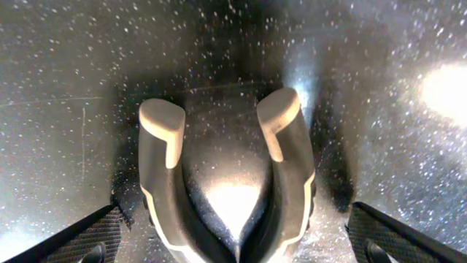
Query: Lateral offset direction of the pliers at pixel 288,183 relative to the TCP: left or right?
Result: right
